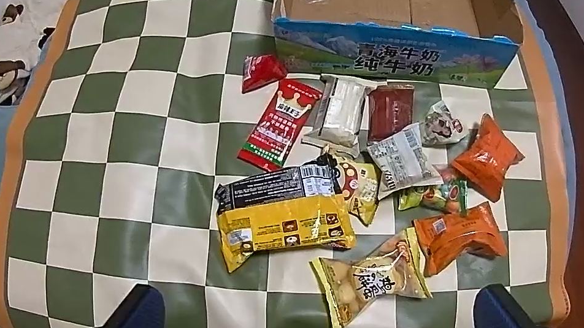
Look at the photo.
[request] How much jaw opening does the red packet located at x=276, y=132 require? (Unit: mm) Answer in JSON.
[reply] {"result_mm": 48}
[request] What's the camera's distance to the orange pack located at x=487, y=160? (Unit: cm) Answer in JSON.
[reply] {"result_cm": 38.2}
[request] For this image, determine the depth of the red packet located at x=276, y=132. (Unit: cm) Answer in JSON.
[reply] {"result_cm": 42.4}
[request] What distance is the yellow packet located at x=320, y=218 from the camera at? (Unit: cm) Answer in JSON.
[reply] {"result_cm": 37.2}
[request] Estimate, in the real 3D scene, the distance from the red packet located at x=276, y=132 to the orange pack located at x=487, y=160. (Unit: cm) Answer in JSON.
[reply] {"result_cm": 23.6}
